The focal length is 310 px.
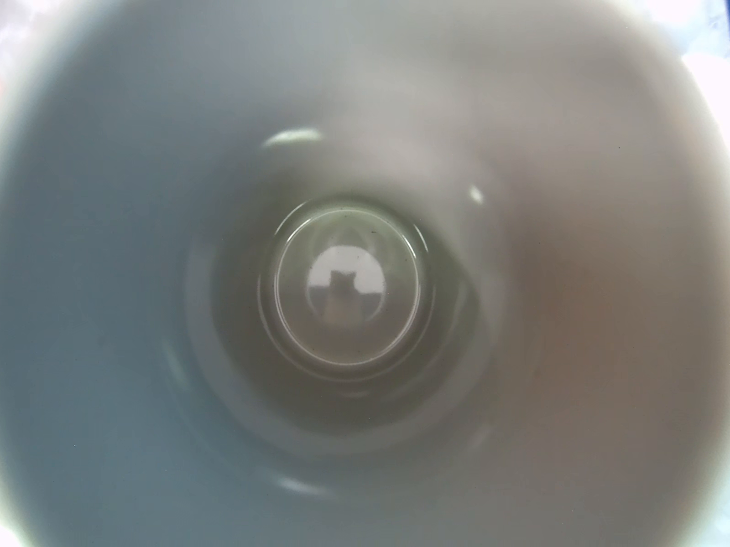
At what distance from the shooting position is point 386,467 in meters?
0.112

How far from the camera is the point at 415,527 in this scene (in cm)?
9.0

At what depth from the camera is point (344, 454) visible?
80 mm

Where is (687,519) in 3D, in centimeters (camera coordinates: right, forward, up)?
(6.5, 6.5, -4.6)

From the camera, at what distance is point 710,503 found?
2.57 inches

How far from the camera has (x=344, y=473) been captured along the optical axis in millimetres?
73

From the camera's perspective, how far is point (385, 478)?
0.107m

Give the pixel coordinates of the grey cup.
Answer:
(117,332)

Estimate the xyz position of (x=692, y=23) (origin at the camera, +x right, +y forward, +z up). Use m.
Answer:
(0.303, 0.289, 0.217)

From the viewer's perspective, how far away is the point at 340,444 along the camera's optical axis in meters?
0.120

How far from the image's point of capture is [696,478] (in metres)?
0.067
